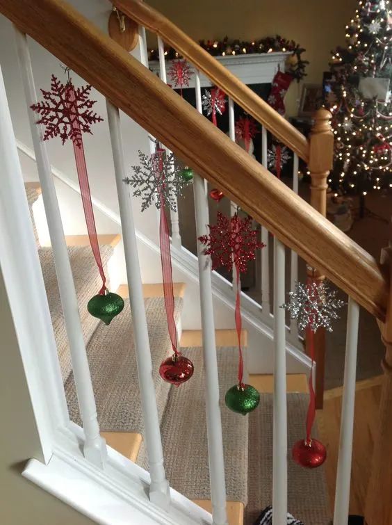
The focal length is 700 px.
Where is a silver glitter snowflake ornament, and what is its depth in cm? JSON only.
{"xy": [157, 180], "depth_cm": 107.1}
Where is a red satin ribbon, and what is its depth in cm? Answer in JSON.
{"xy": [85, 186], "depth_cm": 111.3}
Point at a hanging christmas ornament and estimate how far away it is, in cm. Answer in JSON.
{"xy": [71, 126], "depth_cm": 105.4}
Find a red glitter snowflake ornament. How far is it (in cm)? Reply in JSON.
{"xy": [66, 111], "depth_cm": 104.1}
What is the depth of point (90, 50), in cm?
99.0
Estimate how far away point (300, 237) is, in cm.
103.8
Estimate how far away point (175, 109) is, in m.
0.999
